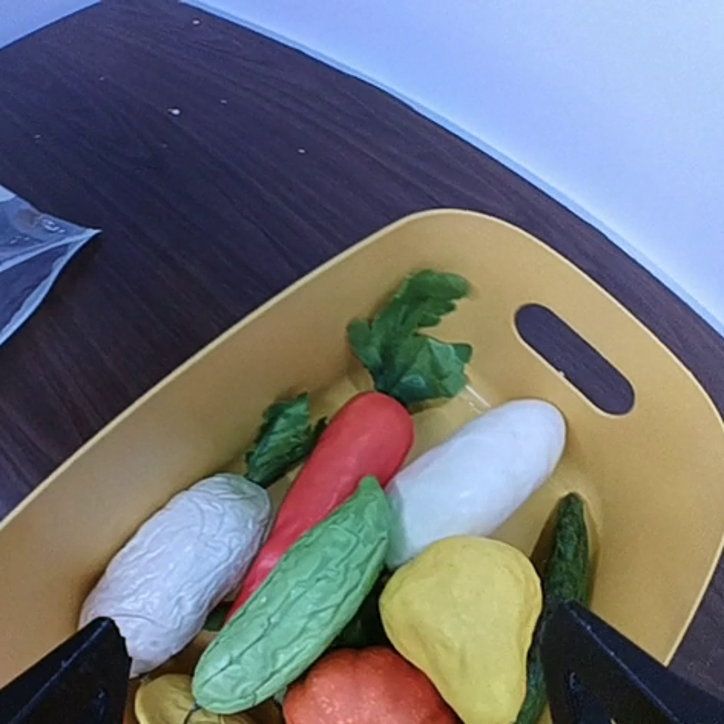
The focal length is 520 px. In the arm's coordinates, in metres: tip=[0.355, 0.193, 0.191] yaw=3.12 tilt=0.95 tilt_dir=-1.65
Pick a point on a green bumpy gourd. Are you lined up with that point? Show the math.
Green bumpy gourd: at (321, 582)
Spot straight below the gripper: (313, 643)
Gap right in the image ≈ 0.003 m
Gap up in the image ≈ 0.025 m
Image right, in the arm's axes = (cos(yaw), sin(yaw)) = (cos(3.12), sin(3.12)) = (-1.000, 0.022)
Image up, in the arm's axes = (-sin(yaw), cos(yaw)) = (-0.022, -1.000)
Move = gap right * image right + gap up * image up = 0.003 * (-1.000, 0.022) + 0.025 * (-0.022, -1.000) = (-0.004, -0.025) m
New position = tip + move = (0.355, 0.193) + (-0.004, -0.025) = (0.351, 0.168) m
Length of the move = sqrt((-0.004)^2 + (-0.025)^2) = 0.025 m
Lined up (within 0.02 m)? 0.025 >= 0.02, so no
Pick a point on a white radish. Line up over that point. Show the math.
White radish: at (474, 479)
Spot straight below the gripper: (313, 643)
Gap right in the image ≈ 0.077 m
Gap up in the image ≈ 0.073 m
Image right, in the arm's axes = (cos(yaw), sin(yaw)) = (cos(3.12), sin(3.12)) = (-1.000, 0.022)
Image up, in the arm's axes = (-sin(yaw), cos(yaw)) = (-0.022, -1.000)
Move = gap right * image right + gap up * image up = 0.077 * (-1.000, 0.022) + 0.073 * (-0.022, -1.000) = (-0.079, -0.071) m
New position = tip + move = (0.355, 0.193) + (-0.079, -0.071) = (0.276, 0.122) m
Length of the move = sqrt((-0.079)^2 + (-0.071)^2) = 0.106 m
Lined up before moving (within 0.02 m)? 0.106 >= 0.02, so no
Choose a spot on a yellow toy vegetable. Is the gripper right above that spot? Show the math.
Yellow toy vegetable: at (460, 609)
Spot straight below the gripper: (313, 643)
Gap right in the image ≈ 0.056 m
Gap up in the image ≈ 0.010 m
Image right, in the arm's axes = (cos(yaw), sin(yaw)) = (cos(3.12), sin(3.12)) = (-1.000, 0.022)
Image up, in the arm's axes = (-sin(yaw), cos(yaw)) = (-0.022, -1.000)
Move = gap right * image right + gap up * image up = 0.056 * (-1.000, 0.022) + 0.010 * (-0.022, -1.000) = (-0.056, -0.009) m
New position = tip + move = (0.355, 0.193) + (-0.056, -0.009) = (0.299, 0.184) m
Length of the move = sqrt((-0.056)^2 + (-0.009)^2) = 0.057 m
Lined up (within 0.02 m)? 0.057 >= 0.02, so no
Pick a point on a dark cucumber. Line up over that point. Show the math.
Dark cucumber: at (566, 574)
Spot straight below the gripper: (313, 643)
Gap right in the image ≈ 0.129 m
Gap up in the image ≈ 0.024 m
Image right, in the arm's axes = (cos(yaw), sin(yaw)) = (cos(3.12), sin(3.12)) = (-1.000, 0.022)
Image up, in the arm's axes = (-sin(yaw), cos(yaw)) = (-0.022, -1.000)
Move = gap right * image right + gap up * image up = 0.129 * (-1.000, 0.022) + 0.024 * (-0.022, -1.000) = (-0.130, -0.021) m
New position = tip + move = (0.355, 0.193) + (-0.130, -0.021) = (0.225, 0.172) m
Length of the move = sqrt((-0.130)^2 + (-0.021)^2) = 0.132 m
Lined up before moving (within 0.02 m)? 0.132 >= 0.02, so no
